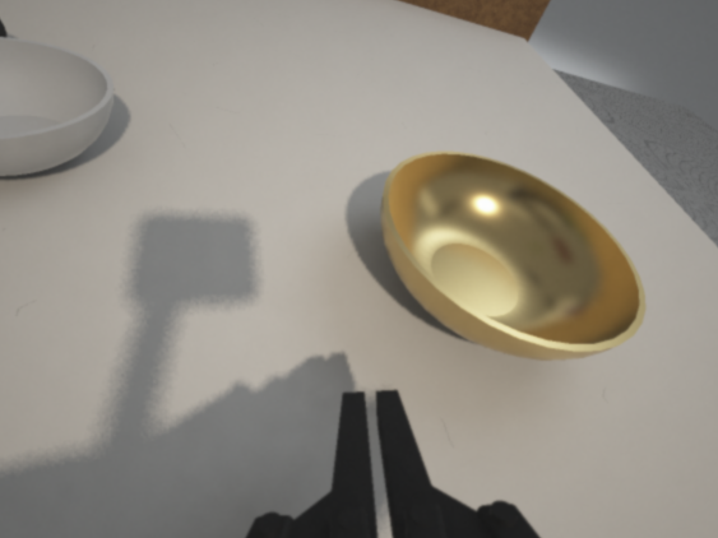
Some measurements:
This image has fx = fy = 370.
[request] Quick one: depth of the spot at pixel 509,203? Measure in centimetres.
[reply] Estimated at 24.8 centimetres.
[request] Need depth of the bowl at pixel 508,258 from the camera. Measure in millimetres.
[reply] I'd say 242 millimetres.
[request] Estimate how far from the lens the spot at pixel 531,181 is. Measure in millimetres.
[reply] That's 239 millimetres.
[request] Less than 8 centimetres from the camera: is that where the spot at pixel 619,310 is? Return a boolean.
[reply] False
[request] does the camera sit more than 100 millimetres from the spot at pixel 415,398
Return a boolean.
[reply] True
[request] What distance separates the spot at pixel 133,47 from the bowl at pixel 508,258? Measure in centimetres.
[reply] About 35.2 centimetres apart.
